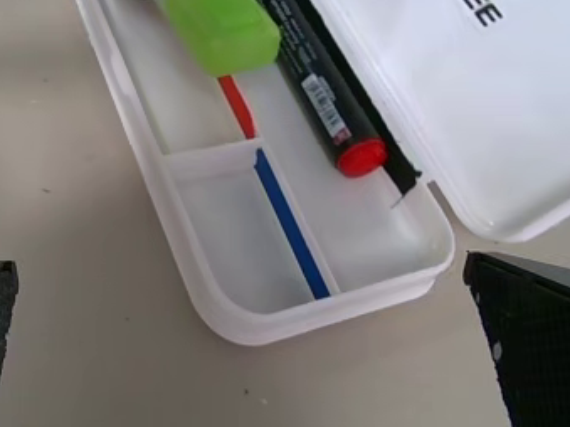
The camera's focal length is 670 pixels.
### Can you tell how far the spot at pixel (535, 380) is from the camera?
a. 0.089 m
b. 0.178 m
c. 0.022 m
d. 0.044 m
a.

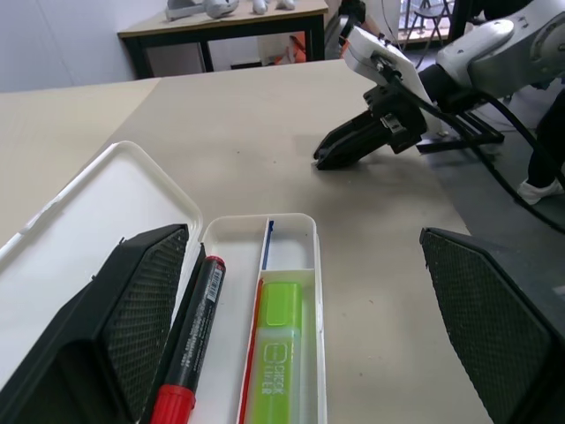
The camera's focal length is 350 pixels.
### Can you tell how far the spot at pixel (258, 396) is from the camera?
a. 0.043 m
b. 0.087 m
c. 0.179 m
c.

